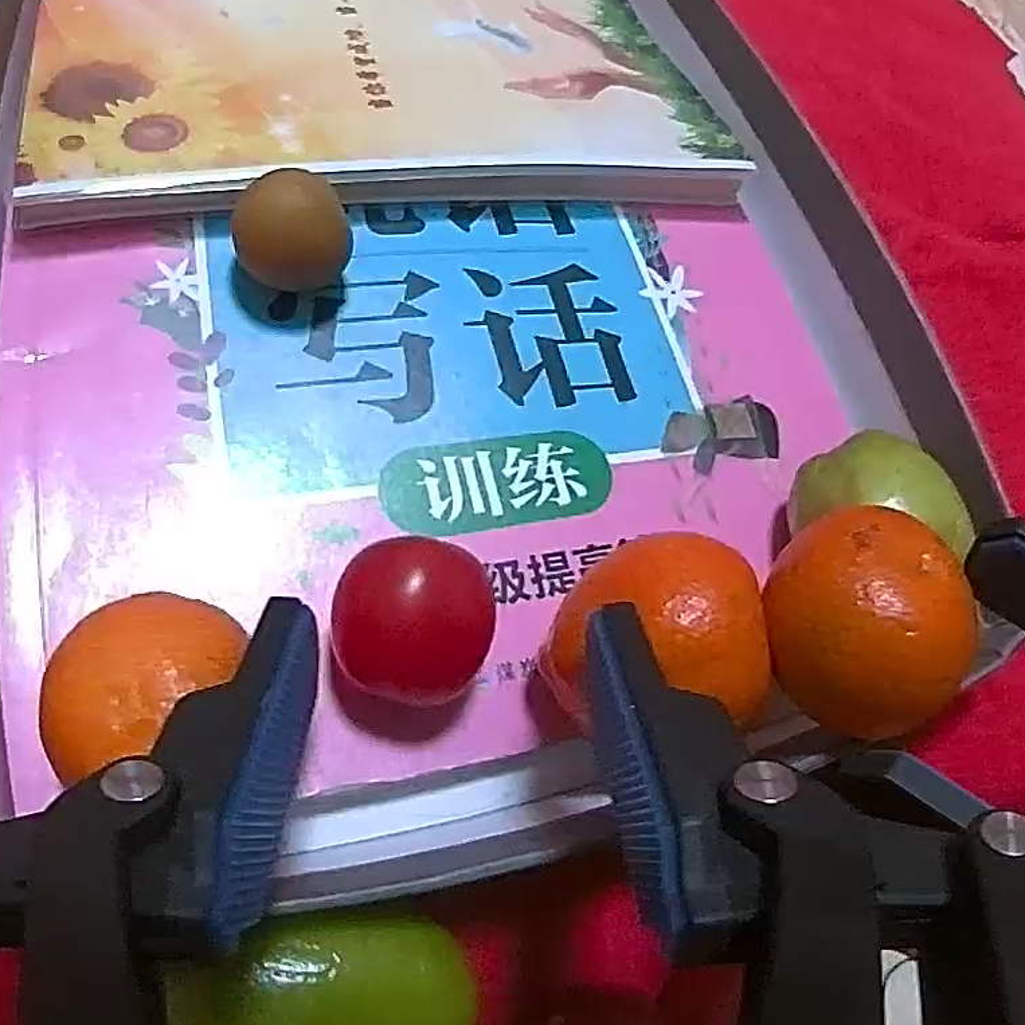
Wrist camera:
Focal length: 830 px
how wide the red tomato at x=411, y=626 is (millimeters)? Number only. 27
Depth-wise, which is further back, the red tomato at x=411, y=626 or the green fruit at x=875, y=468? green fruit
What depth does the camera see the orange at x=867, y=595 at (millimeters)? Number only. 122
